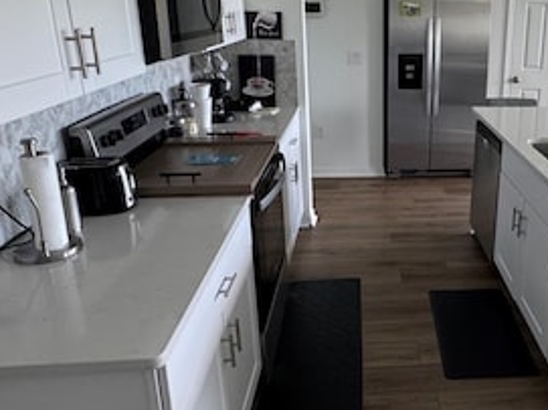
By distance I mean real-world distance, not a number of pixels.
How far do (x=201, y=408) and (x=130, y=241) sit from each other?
53 cm

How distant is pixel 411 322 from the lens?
2564mm

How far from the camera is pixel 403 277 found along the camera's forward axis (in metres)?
2.97

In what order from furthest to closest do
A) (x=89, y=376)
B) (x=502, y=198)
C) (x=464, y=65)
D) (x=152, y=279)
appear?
(x=464, y=65), (x=502, y=198), (x=152, y=279), (x=89, y=376)

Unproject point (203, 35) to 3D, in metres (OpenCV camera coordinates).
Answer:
(-0.28, -0.76, 2.33)

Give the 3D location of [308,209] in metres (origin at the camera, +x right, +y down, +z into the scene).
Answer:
(0.29, 0.02, 3.76)

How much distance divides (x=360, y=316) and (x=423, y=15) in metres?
2.69

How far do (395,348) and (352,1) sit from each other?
3007mm

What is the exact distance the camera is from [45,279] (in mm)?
1525

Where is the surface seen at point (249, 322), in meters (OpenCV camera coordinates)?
(-0.06, 0.42, 2.02)

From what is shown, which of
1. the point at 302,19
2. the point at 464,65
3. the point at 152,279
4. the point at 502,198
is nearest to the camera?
the point at 152,279

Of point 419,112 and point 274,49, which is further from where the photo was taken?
point 419,112

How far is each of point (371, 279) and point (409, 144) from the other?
189cm

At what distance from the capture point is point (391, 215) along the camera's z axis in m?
3.82

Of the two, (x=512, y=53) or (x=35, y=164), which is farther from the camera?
(x=512, y=53)

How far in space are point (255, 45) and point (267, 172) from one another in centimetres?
160

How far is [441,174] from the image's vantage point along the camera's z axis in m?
4.57

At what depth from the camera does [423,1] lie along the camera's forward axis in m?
3.96

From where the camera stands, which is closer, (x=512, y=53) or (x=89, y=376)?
(x=89, y=376)

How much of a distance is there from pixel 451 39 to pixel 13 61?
12.1ft

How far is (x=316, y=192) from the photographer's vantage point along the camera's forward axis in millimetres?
4455

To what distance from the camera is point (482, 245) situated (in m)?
3.07

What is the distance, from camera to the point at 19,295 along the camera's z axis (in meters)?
1.46
